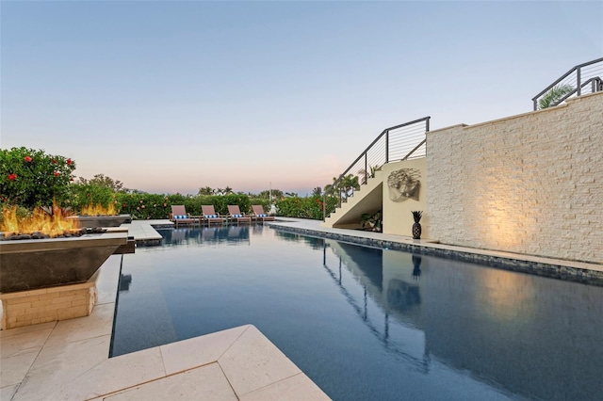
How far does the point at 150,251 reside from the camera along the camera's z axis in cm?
809

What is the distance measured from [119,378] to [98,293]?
2544mm

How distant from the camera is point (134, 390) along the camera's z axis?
1.90 meters

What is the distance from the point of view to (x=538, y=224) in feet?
22.1

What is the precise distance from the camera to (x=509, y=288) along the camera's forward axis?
4.93 metres

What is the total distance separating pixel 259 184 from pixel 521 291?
2607 centimetres

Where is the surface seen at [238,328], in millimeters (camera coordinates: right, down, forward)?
(-660, 1346, 2963)

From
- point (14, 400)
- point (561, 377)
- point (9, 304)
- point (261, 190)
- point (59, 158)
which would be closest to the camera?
point (14, 400)

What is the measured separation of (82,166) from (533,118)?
1936 centimetres

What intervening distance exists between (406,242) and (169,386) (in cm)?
779

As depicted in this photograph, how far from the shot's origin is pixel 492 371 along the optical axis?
2438 mm

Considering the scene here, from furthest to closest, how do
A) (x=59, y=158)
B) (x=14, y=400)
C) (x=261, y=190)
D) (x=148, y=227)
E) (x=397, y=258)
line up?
(x=261, y=190) > (x=148, y=227) > (x=397, y=258) > (x=59, y=158) > (x=14, y=400)

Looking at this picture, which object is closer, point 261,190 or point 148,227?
point 148,227

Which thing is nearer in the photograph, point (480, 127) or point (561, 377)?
point (561, 377)

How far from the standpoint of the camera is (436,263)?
695 centimetres

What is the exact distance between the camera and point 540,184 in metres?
6.74

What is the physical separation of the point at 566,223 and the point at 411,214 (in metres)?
4.20

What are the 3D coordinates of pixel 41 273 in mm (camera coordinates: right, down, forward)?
(-2642, 743, 2861)

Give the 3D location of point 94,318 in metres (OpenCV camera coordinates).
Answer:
(-2.32, 1.33, 3.16)

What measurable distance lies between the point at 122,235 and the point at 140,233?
769 centimetres

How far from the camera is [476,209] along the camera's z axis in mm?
7992

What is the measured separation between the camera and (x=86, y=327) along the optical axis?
293cm

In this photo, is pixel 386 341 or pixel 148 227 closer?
pixel 386 341
